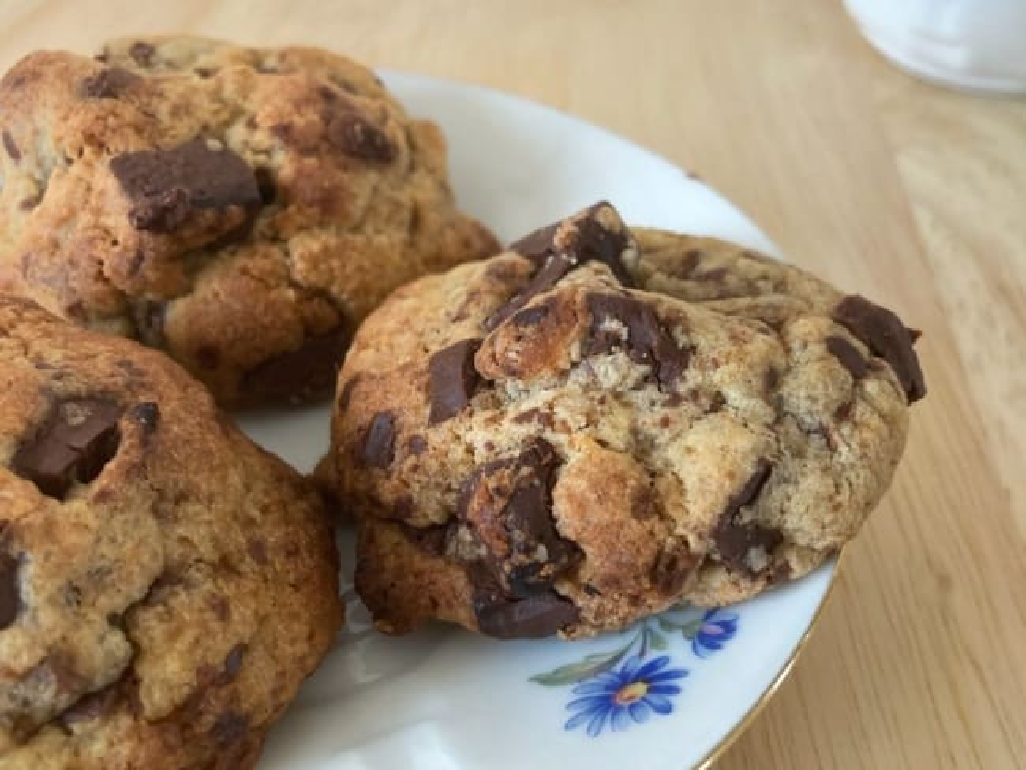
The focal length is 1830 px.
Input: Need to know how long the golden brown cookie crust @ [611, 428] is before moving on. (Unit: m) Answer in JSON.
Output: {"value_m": 0.081}
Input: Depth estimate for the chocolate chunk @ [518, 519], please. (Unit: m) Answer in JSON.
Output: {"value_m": 0.243}
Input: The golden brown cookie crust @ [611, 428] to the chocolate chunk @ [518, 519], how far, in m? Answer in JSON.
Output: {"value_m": 0.018}
